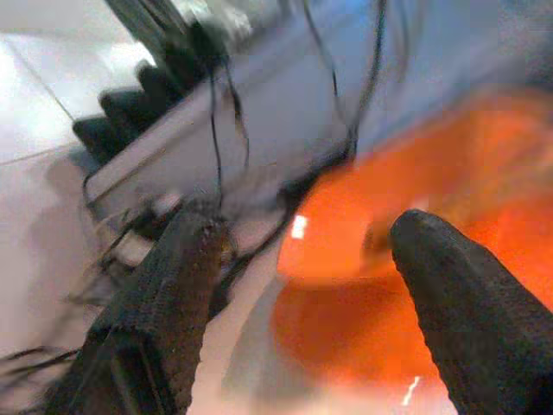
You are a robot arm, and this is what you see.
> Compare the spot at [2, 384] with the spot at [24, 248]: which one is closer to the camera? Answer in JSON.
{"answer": "spot at [2, 384]"}
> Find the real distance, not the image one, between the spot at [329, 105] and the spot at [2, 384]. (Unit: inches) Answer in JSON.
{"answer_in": 23.3}
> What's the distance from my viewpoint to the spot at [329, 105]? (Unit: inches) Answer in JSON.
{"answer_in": 21.0}
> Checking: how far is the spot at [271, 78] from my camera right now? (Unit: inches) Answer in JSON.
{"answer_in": 20.9}
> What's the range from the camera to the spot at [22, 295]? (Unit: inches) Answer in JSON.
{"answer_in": 20.7}
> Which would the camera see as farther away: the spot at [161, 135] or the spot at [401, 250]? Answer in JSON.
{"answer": "spot at [161, 135]"}
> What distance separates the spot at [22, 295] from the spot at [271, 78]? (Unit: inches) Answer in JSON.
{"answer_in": 19.8}
